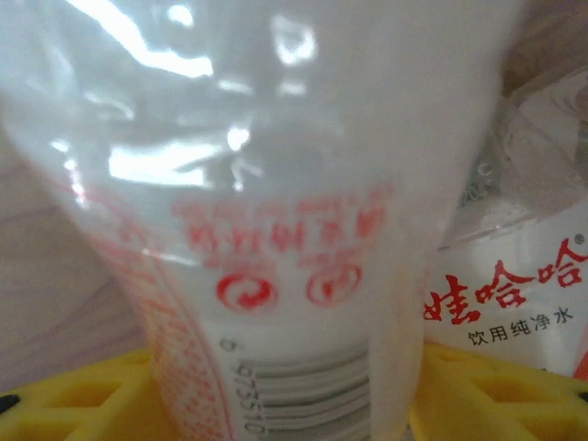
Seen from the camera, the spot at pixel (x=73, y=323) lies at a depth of 31.5 cm.
